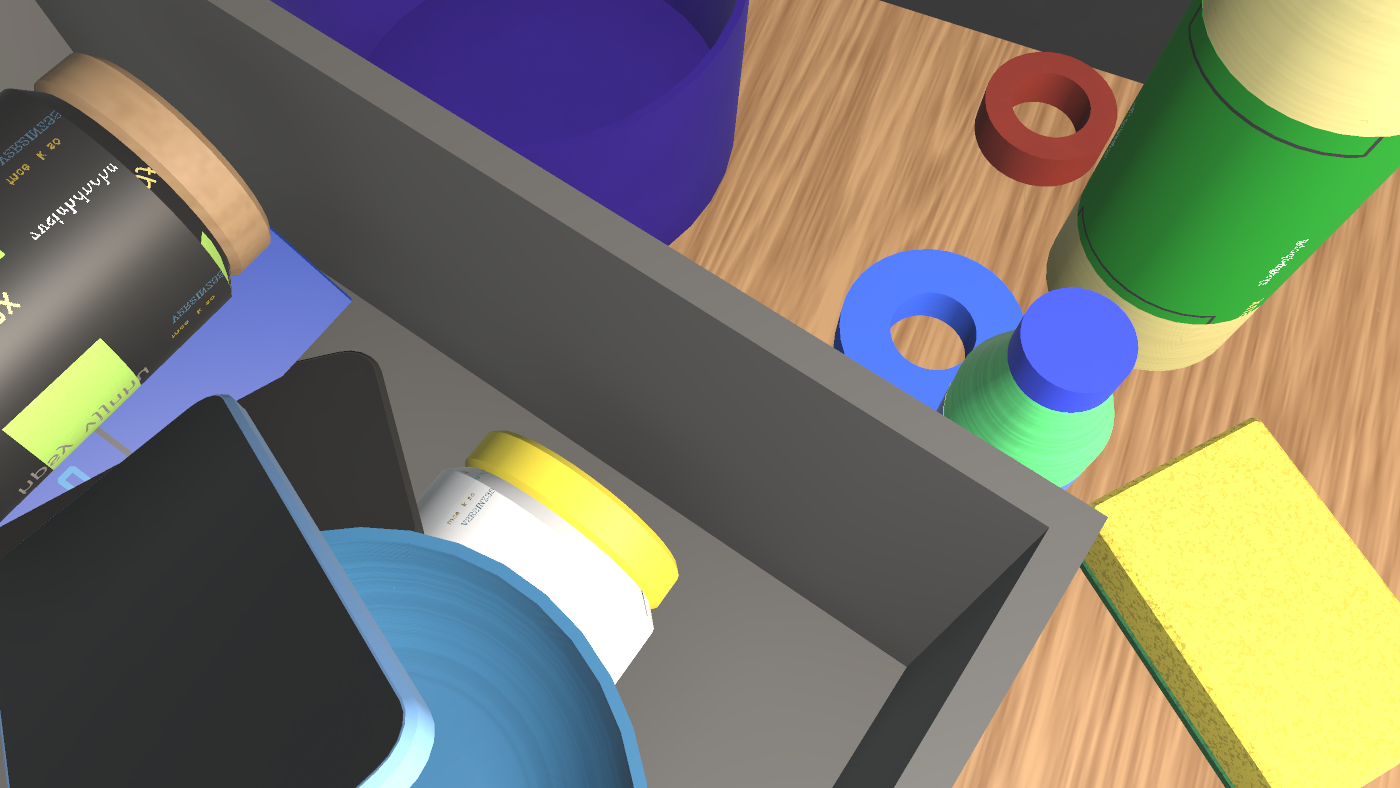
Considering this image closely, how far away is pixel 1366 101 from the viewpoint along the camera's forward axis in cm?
29.0

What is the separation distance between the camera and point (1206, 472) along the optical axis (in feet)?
1.277

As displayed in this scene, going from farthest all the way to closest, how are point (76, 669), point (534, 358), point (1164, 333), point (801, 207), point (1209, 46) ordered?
point (801, 207) → point (1164, 333) → point (534, 358) → point (1209, 46) → point (76, 669)

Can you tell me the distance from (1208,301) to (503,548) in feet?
0.814

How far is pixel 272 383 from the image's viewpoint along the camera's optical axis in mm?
343

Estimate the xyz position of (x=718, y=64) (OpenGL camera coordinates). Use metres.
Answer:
(0.006, 0.111, -0.385)

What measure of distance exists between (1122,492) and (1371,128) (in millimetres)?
139

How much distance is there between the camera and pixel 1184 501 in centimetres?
38.5

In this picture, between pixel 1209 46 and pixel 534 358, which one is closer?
pixel 1209 46

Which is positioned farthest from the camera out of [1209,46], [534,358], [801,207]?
[801,207]

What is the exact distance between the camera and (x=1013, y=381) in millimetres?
306

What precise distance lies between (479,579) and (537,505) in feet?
0.175

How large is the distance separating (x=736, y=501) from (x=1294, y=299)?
25.3 centimetres

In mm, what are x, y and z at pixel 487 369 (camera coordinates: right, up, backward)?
(-77, 9, -415)

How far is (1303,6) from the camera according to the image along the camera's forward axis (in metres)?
0.279

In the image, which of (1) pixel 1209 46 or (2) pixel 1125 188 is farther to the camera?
(2) pixel 1125 188

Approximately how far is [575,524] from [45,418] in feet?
0.448

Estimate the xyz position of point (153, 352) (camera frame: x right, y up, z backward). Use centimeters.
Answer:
(-13.8, 1.0, -29.0)

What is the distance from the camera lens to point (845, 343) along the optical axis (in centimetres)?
42.2

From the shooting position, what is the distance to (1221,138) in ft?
1.066

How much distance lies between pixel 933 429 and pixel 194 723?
0.159 meters

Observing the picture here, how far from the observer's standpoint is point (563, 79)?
1.594 feet

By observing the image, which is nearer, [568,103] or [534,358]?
[534,358]
